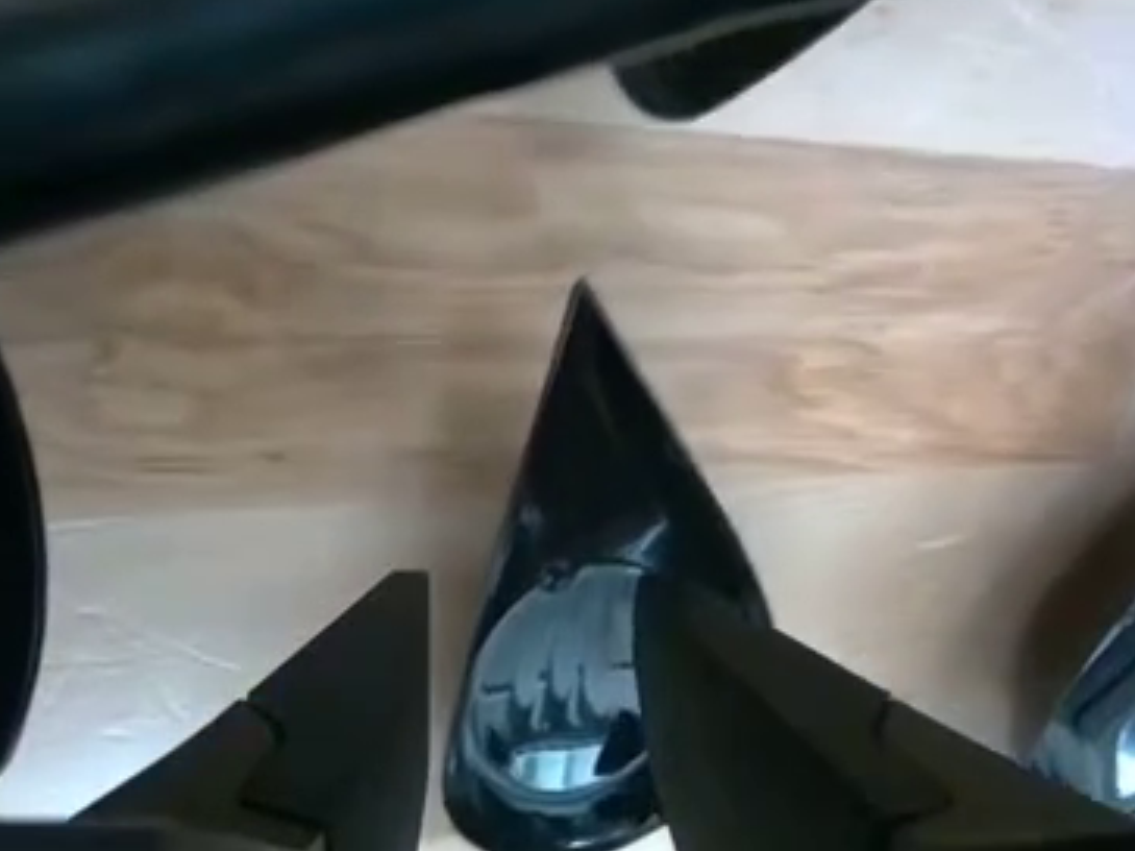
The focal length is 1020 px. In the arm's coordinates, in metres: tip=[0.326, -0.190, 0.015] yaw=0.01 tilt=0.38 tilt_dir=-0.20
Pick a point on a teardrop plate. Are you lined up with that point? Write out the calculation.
Teardrop plate: pixel (573, 642)
Going straight down, the gripper lands at: (496, 572)
Error right in the image ≈ 0.010 m
Error up in the image ≈ -0.013 m
Image right, in the arm's axes = (cos(yaw), sin(yaw)) = (cos(0.01), sin(0.01)) = (1.000, 0.010)
Image up, in the arm's axes = (-sin(yaw), cos(yaw)) = (-0.010, 1.000)
Move = error right · image right + error up · image up = 0.010 · (1.000, 0.010) + (-0.013) · (-0.010, 1.000) = (0.010, -0.013) m
New position = tip + move = (0.326, -0.190) + (0.010, -0.013) = (0.336, -0.203) m
Length of the move = √(0.010² + (-0.013)²) = 0.016 m
Lined up (within 0.02 m)? 0.016 < 0.02, so yes
